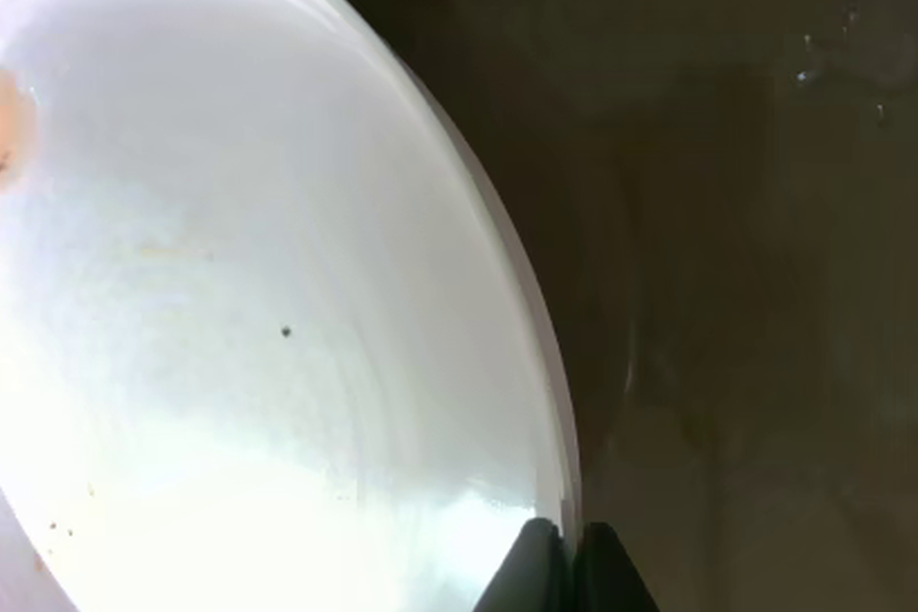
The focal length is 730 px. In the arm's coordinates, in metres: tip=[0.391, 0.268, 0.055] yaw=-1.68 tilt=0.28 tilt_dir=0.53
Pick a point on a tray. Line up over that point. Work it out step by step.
Tray: at (281, 339)
Where the gripper would land: (614, 400)
Gap right in the image ≈ -0.067 m
Gap up in the image ≈ 0.014 m
Image right, in the arm's axes = (cos(yaw), sin(yaw)) = (cos(-1.68), sin(-1.68)) = (-0.109, -0.994)
Image up, in the arm's axes = (-sin(yaw), cos(yaw)) = (0.994, -0.109)
Move = gap right * image right + gap up * image up = -0.067 * (-0.109, -0.994) + 0.014 * (0.994, -0.109) = (0.021, 0.065) m
Goal = tip + move = (0.391, 0.268) + (0.021, 0.065) = (0.412, 0.333) m
Length of the move = sqrt(0.021^2 + 0.065^2) = 0.068 m
Lined up already (within 0.02 m)? 0.068 >= 0.02, so no
